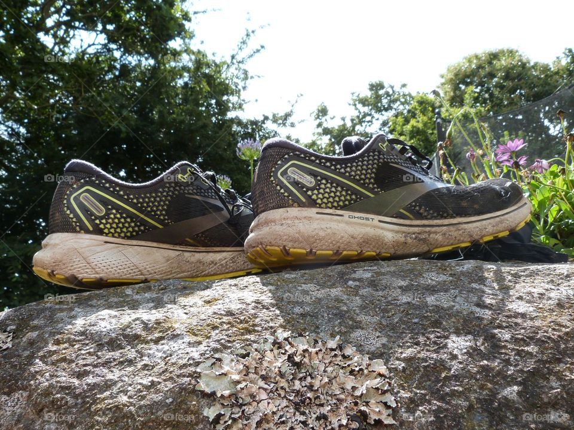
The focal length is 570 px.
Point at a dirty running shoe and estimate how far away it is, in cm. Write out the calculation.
Pixel: (369, 206)
Edges: (252, 203), (530, 208)
Size in pixels = sqrt((530 - 252)^2 + (208 - 203)^2) = 278 px
Real size ≈ 28.9 cm
Depth = focal length * real size / size in pixels = 570 * 28.9 / 278 = 59.3 cm
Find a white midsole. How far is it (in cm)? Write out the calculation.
Pixel: (374, 229)
Edges: (250, 232), (530, 212)
Size in pixels = sqrt((530 - 250)^2 + (232 - 212)^2) = 281 px
Real size ≈ 28.7 cm
Depth = focal length * real size / size in pixels = 570 * 28.7 / 281 = 58.2 cm
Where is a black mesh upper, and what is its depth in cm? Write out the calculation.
Pixel: (376, 181)
Edges: (259, 174), (519, 197)
Size in pixels = sqrt((519 - 259)^2 + (197 - 174)^2) = 261 px
Real size ≈ 27.8 cm
Depth = focal length * real size / size in pixels = 570 * 27.8 / 261 = 60.7 cm
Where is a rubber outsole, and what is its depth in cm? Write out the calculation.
Pixel: (347, 255)
Edges: (249, 260), (529, 219)
Size in pixels = sqrt((529 - 249)^2 + (260 - 219)^2) = 283 px
Real size ≈ 28.5 cm
Depth = focal length * real size / size in pixels = 570 * 28.5 / 283 = 57.4 cm
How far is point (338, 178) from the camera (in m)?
0.584
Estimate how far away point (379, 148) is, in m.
0.611
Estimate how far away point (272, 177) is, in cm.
58.0
